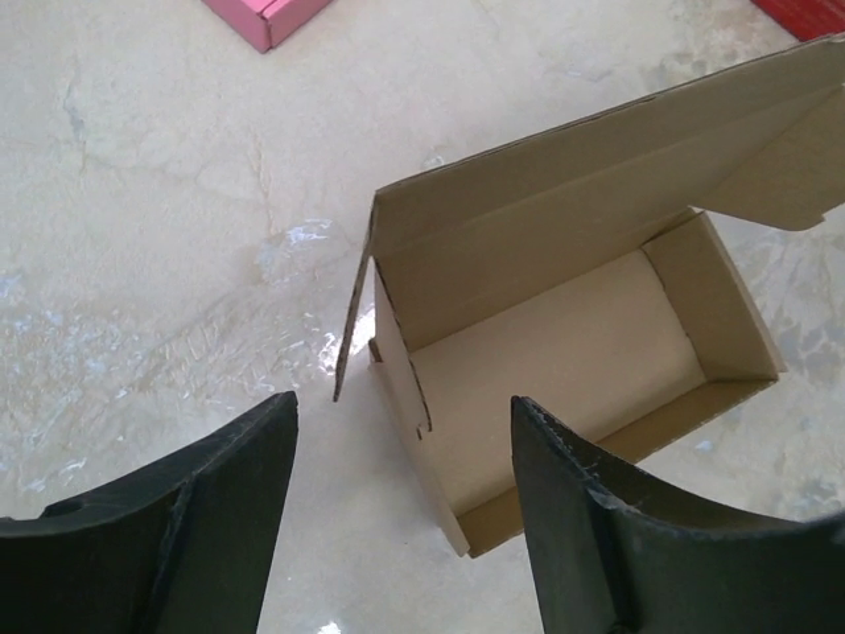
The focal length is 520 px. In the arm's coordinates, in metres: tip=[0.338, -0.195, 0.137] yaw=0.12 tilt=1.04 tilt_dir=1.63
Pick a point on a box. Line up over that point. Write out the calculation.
Box: at (621, 340)
Spot straight below the gripper: (385, 413)
Offset right in the picture: about 0.134 m
Offset up in the picture: about 0.042 m
Picture right, in the arm's axes = (cos(yaw), sin(yaw)) = (cos(0.12), sin(0.12)) = (0.993, 0.120)
Picture up, in the arm's axes = (-sin(yaw), cos(yaw)) = (-0.120, 0.993)
Move = offset right * picture right + offset up * picture up = 0.134 * (0.993, 0.120) + 0.042 * (-0.120, 0.993) = (0.128, 0.058) m
Target = tip + move = (0.338, -0.195) + (0.128, 0.058) = (0.466, -0.137) m
Length of the move = sqrt(0.128^2 + 0.058^2) = 0.141 m
Already lined up (within 0.02 m)? 0.141 >= 0.02, so no
